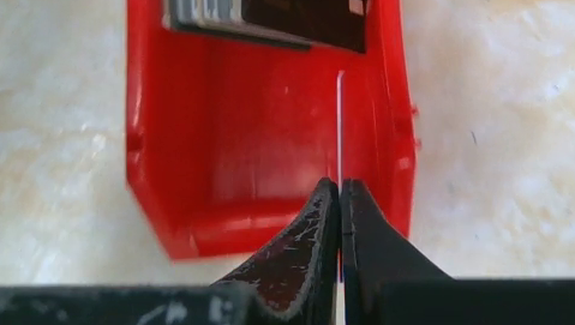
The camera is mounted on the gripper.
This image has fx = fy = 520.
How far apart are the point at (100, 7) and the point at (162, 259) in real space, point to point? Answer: Around 15.1 cm
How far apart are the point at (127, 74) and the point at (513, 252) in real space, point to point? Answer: Around 21.8 cm
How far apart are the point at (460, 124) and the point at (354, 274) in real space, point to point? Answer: Around 22.4 cm
